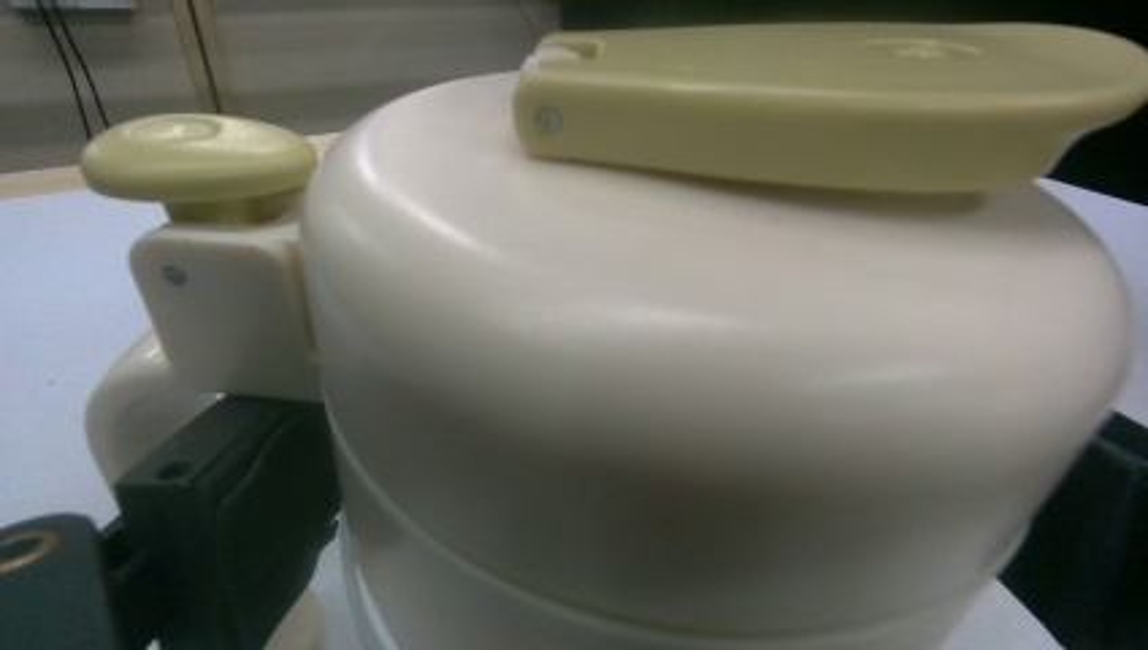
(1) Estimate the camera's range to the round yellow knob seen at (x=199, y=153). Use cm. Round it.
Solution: approximately 5 centimetres
